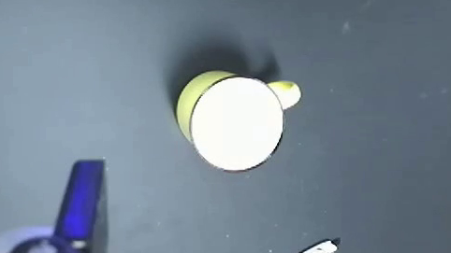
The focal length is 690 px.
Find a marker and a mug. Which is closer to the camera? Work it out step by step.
Marker: at (323, 249), depth ≈ 80.0 cm
Mug: at (231, 106), depth ≈ 65.8 cm
Comparison: 65.8 < 80.0
Closer to the camera: mug
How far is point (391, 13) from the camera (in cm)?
77.2
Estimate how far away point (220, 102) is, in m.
0.66
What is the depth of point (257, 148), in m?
0.67
